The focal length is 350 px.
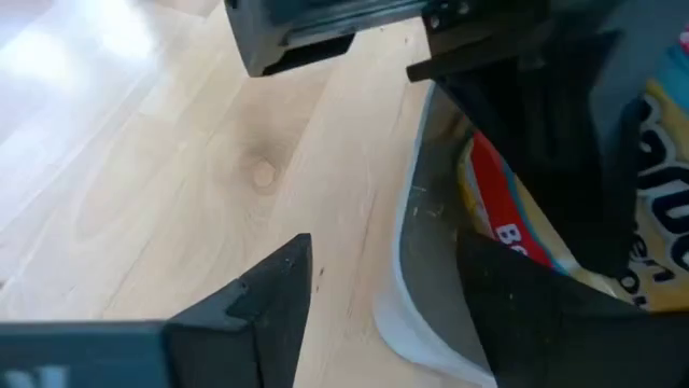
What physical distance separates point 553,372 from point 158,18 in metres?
0.258

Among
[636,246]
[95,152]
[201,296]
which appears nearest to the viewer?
[636,246]

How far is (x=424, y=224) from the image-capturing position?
161 millimetres

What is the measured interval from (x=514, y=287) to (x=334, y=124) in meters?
0.136

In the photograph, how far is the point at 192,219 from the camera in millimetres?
157

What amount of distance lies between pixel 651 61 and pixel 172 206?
167 mm

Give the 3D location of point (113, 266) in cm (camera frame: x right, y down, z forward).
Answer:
(-9.5, 3.0, 14.4)

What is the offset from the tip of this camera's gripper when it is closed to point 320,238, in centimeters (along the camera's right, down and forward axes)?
(-2.1, 0.1, 4.9)

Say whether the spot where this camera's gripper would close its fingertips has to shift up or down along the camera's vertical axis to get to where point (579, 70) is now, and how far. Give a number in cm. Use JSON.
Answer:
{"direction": "up", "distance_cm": 4.4}

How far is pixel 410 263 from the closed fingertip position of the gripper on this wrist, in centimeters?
4.9

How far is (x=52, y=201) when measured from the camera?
0.508ft

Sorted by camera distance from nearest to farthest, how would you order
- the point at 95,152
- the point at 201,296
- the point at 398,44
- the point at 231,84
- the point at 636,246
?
the point at 636,246 < the point at 201,296 < the point at 95,152 < the point at 231,84 < the point at 398,44

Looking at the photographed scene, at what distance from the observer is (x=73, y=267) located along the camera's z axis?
142 mm

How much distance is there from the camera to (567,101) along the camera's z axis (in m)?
0.077

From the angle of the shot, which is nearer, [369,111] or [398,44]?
[369,111]

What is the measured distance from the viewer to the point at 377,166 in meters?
0.179

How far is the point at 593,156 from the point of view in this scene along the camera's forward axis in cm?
8.0

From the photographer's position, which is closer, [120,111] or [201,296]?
[201,296]

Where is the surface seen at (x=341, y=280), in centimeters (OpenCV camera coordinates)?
(-0.1, 3.7, 15.0)

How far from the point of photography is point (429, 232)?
160mm

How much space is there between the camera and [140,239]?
150 millimetres

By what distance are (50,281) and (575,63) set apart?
0.619 ft

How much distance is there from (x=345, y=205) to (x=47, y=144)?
0.146 m

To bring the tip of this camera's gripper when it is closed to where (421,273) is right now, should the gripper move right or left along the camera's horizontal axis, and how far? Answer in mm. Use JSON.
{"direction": "right", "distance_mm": 23}

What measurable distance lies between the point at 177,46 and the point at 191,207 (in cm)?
10.8

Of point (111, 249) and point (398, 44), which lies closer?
point (111, 249)

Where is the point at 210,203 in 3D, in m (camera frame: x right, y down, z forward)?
(-0.061, 0.004, 0.161)
